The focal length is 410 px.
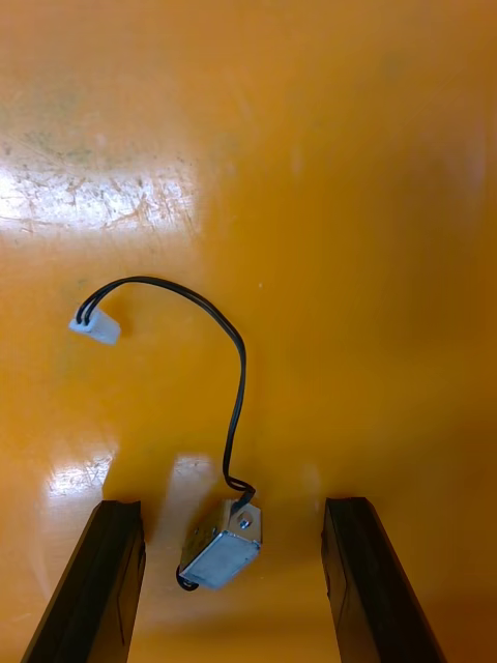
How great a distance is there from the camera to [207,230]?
0.081 metres

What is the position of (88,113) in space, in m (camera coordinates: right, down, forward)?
(-0.028, -0.038, 0.074)

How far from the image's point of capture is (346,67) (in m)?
0.074

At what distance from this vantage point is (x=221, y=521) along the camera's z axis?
94 millimetres

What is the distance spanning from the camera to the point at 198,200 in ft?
0.261

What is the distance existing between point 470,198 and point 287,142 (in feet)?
0.127

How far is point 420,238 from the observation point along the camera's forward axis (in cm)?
8.3

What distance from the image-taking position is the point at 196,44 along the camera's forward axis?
0.235ft

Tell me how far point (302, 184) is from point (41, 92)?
5.1 cm

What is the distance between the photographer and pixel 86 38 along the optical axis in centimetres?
7.1

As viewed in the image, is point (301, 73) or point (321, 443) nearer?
point (301, 73)

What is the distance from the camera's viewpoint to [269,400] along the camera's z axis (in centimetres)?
9.3

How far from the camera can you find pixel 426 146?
78 mm

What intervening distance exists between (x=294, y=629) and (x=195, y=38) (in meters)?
0.149

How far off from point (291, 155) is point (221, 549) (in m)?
0.087

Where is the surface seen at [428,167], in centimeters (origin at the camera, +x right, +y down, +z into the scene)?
(3.7, -3.0, 7.9)

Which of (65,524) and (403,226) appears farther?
(65,524)

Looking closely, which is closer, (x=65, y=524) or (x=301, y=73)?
(x=301, y=73)

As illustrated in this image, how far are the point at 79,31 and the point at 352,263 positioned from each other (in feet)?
0.217

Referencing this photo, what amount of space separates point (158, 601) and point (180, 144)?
0.117 metres

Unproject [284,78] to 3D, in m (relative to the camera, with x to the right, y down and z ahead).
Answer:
(0.008, -0.044, 0.074)
